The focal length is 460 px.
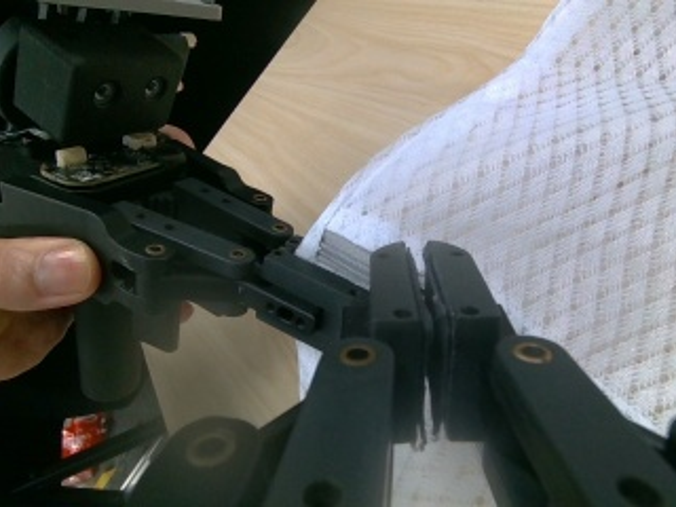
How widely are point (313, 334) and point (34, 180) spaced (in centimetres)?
9.8

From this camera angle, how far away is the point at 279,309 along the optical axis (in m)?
0.14

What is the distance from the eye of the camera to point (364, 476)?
4.7 centimetres

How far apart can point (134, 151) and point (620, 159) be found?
0.17 m

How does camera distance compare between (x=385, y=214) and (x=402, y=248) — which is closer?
(x=402, y=248)

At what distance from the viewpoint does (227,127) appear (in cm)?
40.0

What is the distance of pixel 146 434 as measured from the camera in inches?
51.90

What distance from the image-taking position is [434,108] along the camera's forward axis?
0.23m

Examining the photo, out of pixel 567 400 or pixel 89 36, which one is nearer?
pixel 567 400

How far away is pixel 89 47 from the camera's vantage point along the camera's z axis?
14.5 centimetres

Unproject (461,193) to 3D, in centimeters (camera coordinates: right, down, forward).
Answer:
(4.0, -1.9, 14.5)

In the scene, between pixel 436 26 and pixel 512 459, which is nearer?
pixel 512 459

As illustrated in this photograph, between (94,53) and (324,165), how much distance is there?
5.83 inches

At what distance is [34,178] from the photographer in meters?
0.15

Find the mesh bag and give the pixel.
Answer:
[645,212]

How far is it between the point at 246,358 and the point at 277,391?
0.115ft

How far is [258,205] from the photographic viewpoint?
175 mm

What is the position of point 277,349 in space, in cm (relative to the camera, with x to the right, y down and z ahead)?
(-3.0, 4.8, 23.3)
